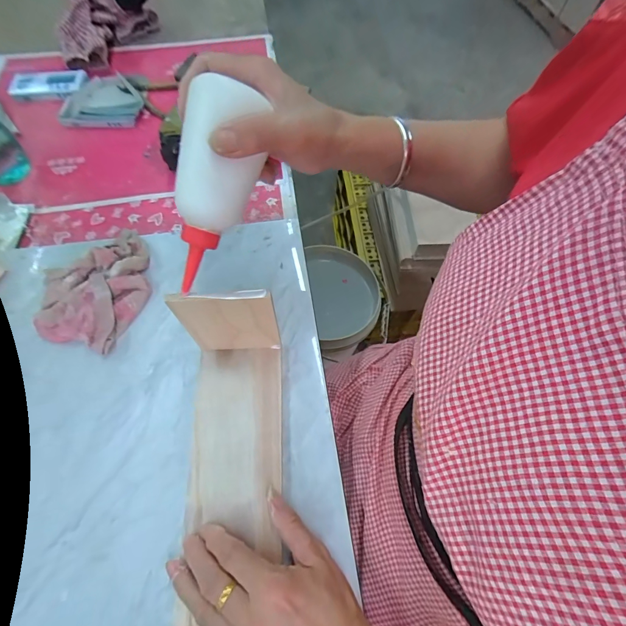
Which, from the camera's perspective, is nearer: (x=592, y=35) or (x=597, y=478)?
(x=597, y=478)

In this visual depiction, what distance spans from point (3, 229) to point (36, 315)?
0.647 feet

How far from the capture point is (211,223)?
25.9 cm

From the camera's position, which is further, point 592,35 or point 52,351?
point 52,351

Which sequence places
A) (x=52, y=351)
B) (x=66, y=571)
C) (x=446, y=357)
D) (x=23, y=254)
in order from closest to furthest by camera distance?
(x=446, y=357), (x=66, y=571), (x=52, y=351), (x=23, y=254)

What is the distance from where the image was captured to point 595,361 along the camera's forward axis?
14.3 centimetres

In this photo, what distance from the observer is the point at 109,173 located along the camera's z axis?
53.5 cm

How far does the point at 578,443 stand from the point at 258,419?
0.27m

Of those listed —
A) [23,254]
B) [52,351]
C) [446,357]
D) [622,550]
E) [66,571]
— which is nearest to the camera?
[622,550]

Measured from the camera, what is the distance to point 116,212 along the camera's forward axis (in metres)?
0.50

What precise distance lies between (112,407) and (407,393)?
1.005 ft

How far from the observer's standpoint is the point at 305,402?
36.1cm

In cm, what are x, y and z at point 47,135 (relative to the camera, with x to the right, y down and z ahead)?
(-44.7, -29.9, 57.4)

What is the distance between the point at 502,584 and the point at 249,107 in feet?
0.97

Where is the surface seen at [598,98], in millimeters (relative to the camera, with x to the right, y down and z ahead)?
(157, -118, 188)

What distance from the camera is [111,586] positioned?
292 mm

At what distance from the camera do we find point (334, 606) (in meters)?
0.25

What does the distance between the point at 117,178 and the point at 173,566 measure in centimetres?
52.1

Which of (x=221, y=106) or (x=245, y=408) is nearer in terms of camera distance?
(x=221, y=106)

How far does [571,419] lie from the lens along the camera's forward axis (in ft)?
0.46

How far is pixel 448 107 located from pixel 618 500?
216.7cm

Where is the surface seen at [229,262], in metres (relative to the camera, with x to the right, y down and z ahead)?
(-0.105, -0.064, 0.428)

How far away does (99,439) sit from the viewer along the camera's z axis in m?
0.34
